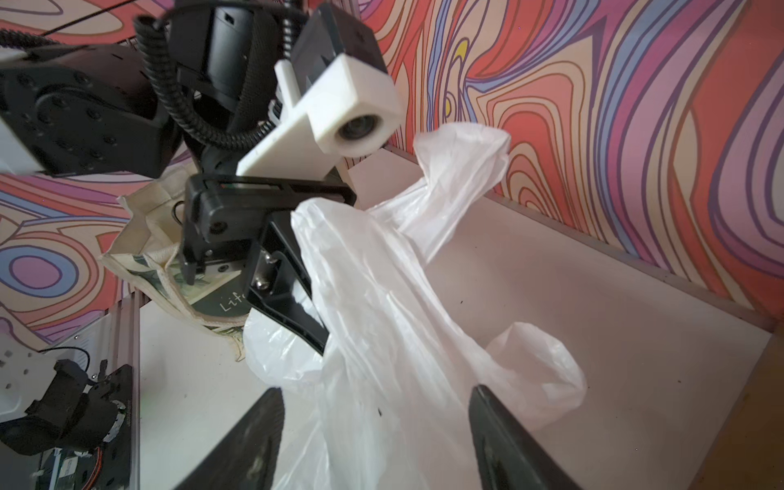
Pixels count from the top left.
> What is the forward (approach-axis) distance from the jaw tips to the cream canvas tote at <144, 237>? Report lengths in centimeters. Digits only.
24
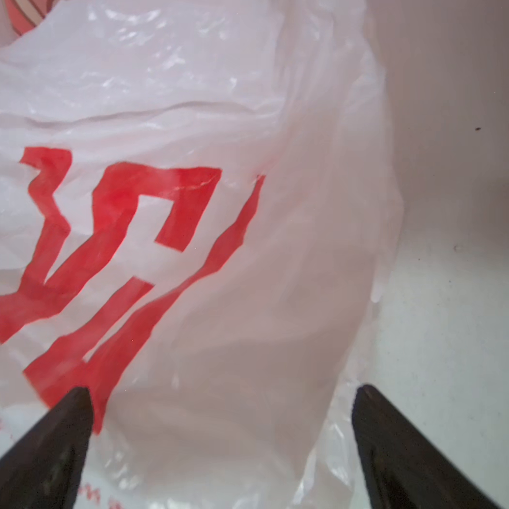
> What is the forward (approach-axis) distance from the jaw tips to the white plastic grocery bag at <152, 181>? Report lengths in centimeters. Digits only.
14
